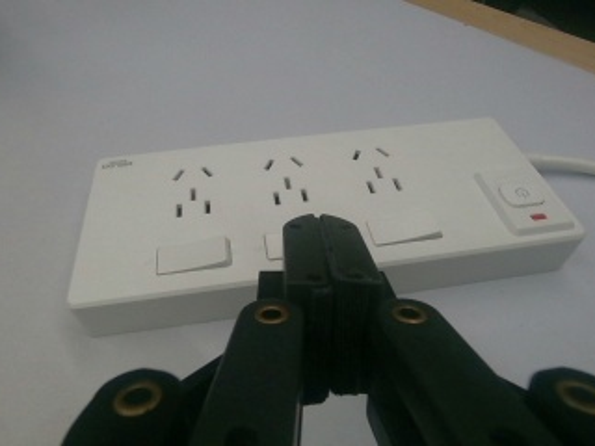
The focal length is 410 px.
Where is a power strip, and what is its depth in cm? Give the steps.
Pixel: (454, 209)
Endpoints: (79, 250), (549, 188)
Apparent span = sqrt((549 - 79)^2 + (250 - 188)^2) = 474 px
True span: about 21.5 cm
Depth = focal length * true span / apparent span = 410 * 21.5 / 474 = 18.6 cm
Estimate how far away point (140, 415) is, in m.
0.053
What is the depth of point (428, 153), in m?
0.208
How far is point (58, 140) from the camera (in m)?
0.258
